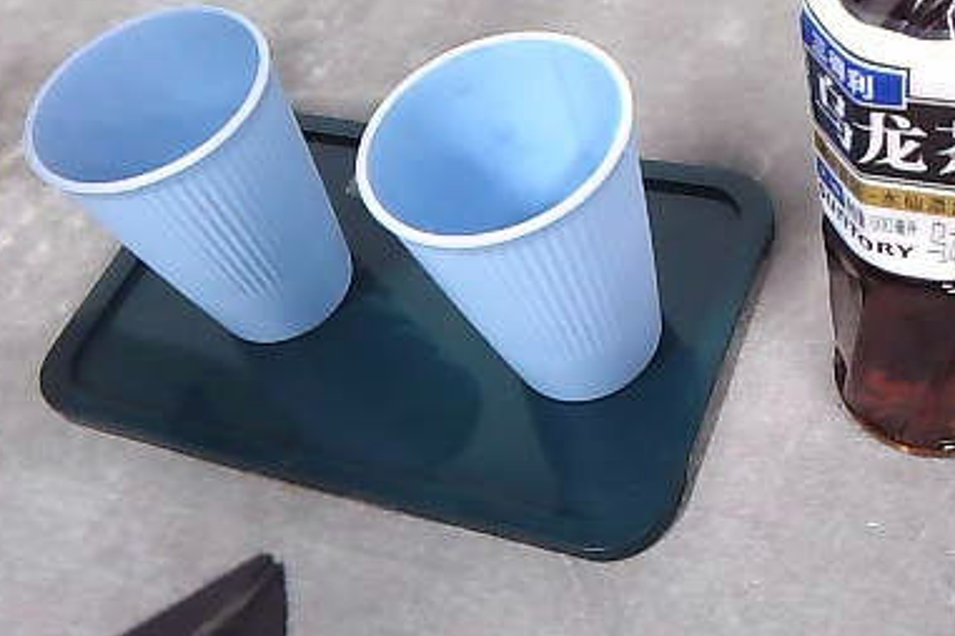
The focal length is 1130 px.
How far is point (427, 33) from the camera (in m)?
0.529
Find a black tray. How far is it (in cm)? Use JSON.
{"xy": [389, 406], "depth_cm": 41.1}
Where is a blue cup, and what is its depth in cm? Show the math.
Location: (166, 131)
Endpoints: (138, 257), (279, 88)
Apparent size = √((279 - 138)² + (257 - 88)²) = 220 px
Physical size ≈ 7.5 cm
Distance = focal length · physical size / apparent size = 1130 · 7.5 / 220 = 38.5 cm
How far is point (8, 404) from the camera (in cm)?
45.4
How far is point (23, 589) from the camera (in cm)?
40.3
